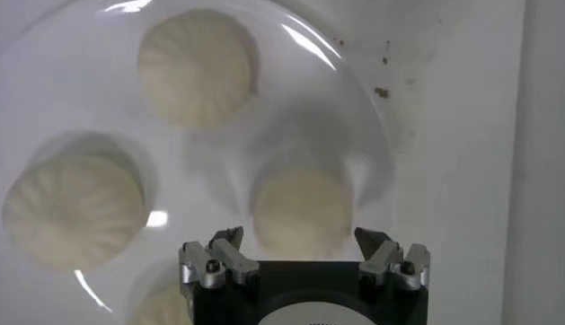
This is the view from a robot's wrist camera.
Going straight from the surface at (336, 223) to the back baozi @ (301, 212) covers 1.3 in.
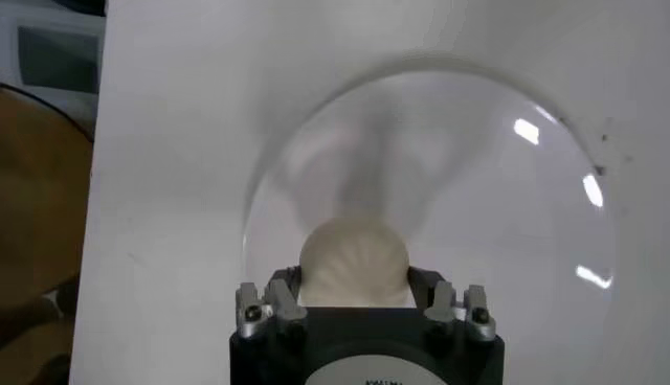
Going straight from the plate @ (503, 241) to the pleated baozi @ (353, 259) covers 6.3 in.
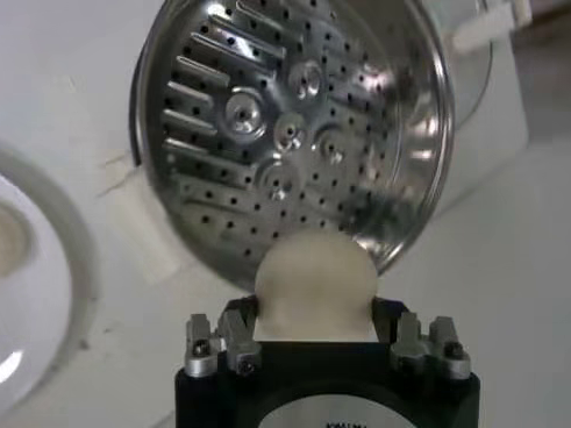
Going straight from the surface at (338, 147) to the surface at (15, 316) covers 15.8 in.
